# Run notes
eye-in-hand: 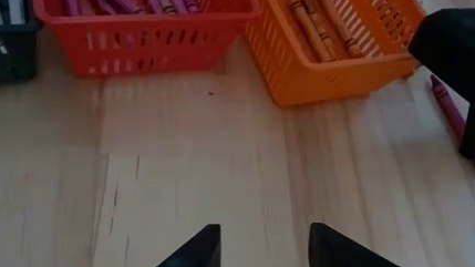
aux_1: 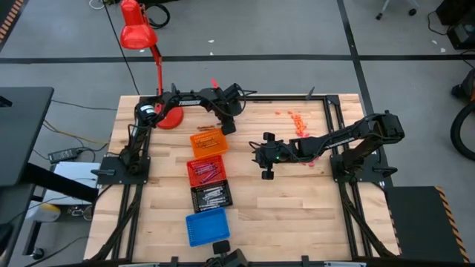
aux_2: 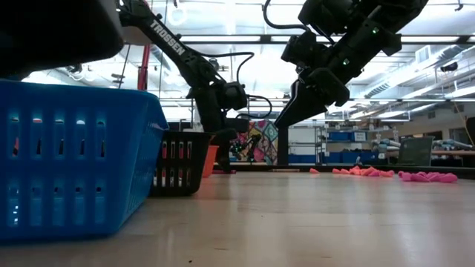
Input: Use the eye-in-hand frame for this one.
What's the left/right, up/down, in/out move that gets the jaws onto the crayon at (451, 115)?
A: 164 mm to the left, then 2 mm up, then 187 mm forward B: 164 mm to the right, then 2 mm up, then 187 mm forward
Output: B
